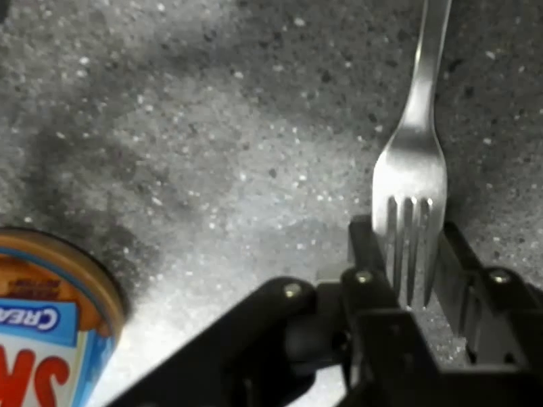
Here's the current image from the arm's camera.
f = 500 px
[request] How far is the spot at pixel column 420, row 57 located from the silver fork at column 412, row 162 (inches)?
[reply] ~1.3 in.
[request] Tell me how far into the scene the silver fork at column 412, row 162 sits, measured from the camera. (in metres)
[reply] ~0.153 m.
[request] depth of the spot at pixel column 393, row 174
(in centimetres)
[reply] ~15.5 cm.
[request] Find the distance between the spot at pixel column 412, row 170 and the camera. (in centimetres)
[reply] ~15.4 cm.
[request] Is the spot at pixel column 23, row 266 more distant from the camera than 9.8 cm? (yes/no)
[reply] Yes.
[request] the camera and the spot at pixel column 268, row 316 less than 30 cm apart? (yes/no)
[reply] Yes.
